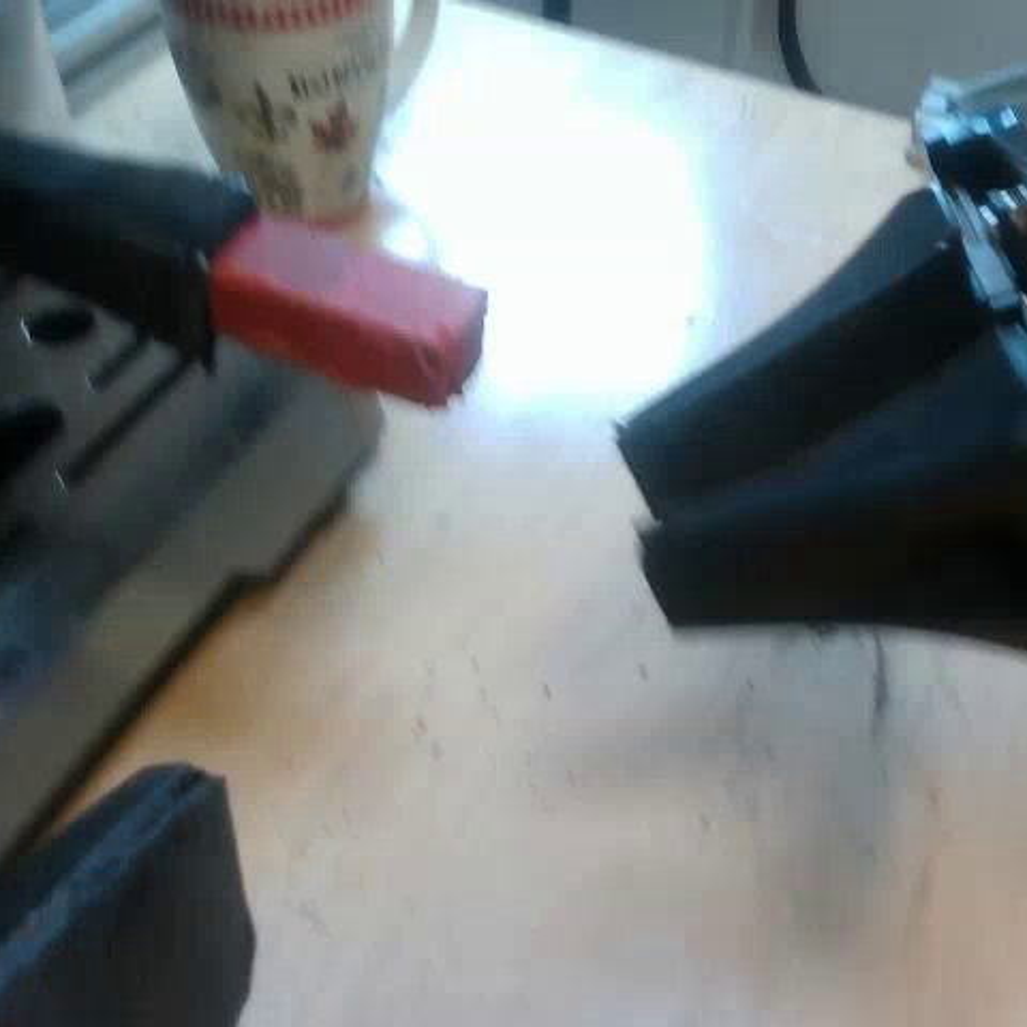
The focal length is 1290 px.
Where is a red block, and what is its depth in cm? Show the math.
Location: (345, 319)
Endpoints: (214, 260), (477, 360)
Apparent size = sqrt((477 - 214)^2 + (360 - 260)^2) = 281 px
Physical size ≈ 4.9 cm
Distance from the camera = focal length * physical size / apparent size = 1290 * 4.9 / 281 = 22.5 cm
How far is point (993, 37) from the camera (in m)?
1.198
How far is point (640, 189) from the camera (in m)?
0.546
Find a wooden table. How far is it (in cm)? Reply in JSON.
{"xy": [557, 707], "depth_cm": 36.1}
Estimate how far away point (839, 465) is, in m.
0.207
